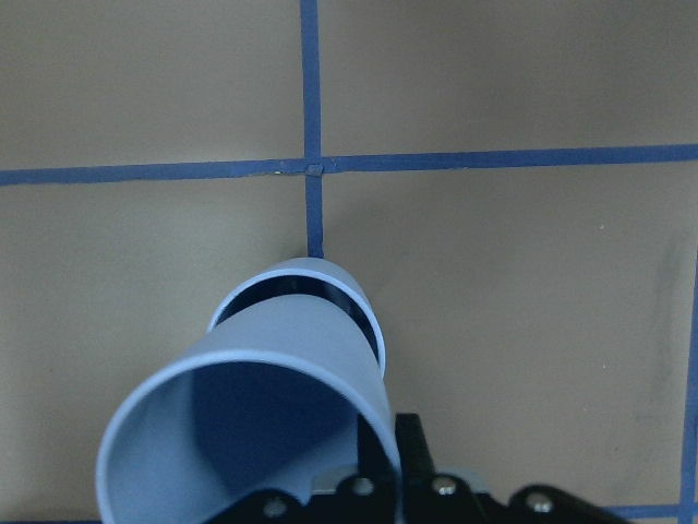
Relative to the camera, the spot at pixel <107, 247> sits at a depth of 0.317 m.
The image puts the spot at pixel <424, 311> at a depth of 0.321 m.
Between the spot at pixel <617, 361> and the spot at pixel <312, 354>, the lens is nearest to the spot at pixel <312, 354>.
